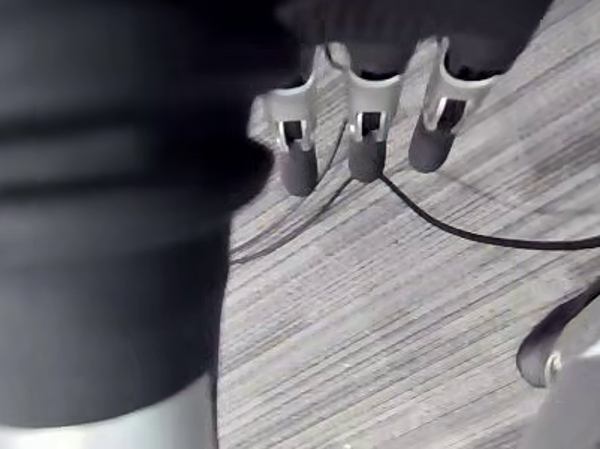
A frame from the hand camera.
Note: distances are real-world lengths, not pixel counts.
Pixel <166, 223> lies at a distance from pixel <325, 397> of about 23in.
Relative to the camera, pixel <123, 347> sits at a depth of 3in.
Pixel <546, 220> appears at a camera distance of 21in.
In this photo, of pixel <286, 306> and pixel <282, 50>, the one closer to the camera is pixel <282, 50>.
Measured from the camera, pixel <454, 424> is 22in away.
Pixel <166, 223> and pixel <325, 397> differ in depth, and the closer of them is pixel <166, 223>.
